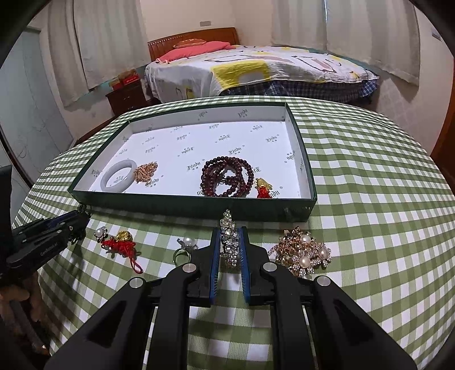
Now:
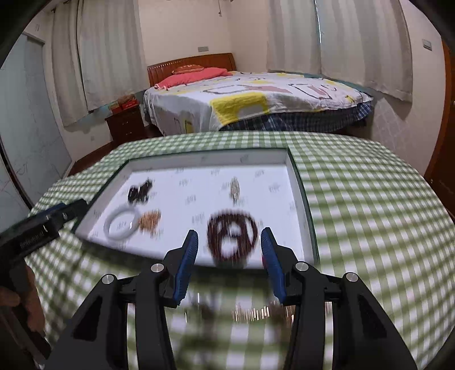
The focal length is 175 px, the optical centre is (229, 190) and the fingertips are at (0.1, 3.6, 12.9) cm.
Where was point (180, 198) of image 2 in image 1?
[178, 151]
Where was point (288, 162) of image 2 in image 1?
[286, 117]
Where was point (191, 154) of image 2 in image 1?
[190, 110]
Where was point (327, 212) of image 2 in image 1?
[326, 165]
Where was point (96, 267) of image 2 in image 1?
[91, 222]
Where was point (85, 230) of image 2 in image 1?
[83, 188]
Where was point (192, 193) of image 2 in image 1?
[190, 146]
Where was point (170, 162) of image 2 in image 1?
[169, 121]
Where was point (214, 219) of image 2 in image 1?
[208, 165]
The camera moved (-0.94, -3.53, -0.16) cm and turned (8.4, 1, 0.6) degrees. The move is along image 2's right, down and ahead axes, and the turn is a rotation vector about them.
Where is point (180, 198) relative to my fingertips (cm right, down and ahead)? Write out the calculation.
In image 1: (178, 151)
Lens distortion: too large to triangulate
Depth by eye: about 26.3 cm
Right of the camera: about -7.6 cm
Down from the camera: about 1.2 cm
From the fingertips = (right, down, depth) - fingertips = (-7.6, 1.2, 26.3) - (0.1, 3.6, 12.9) = (-7.7, -2.4, 13.4) cm
Is that point where the fingertips would close? no
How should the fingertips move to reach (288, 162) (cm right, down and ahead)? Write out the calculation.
In image 1: (286, 117)
Lens distortion: too large to triangulate
Depth by eye: about 28.0 cm
Right of the camera: about 9.8 cm
Down from the camera: about -4.8 cm
From the fingertips = (right, down, depth) - fingertips = (9.8, -4.8, 28.0) - (0.1, 3.6, 12.9) = (9.7, -8.4, 15.1) cm
Is that point where the fingertips would close? no
